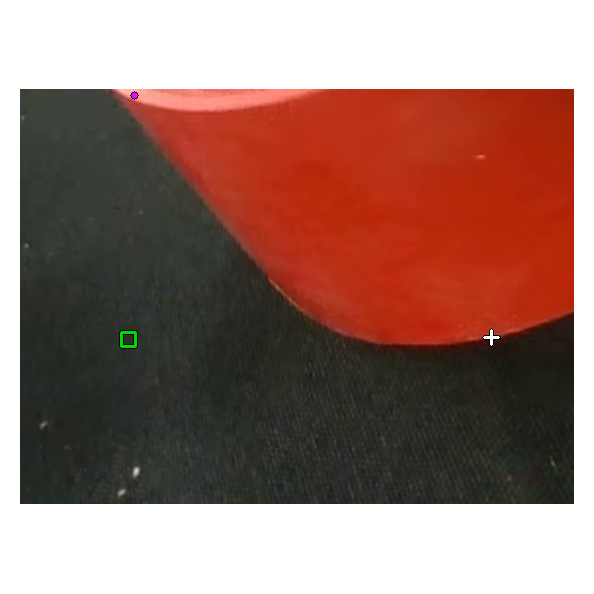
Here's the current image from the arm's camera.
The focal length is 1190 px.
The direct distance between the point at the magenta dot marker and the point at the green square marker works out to 6 cm.
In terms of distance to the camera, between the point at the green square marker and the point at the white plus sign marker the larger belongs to the point at the green square marker.
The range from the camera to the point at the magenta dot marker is 15 cm.
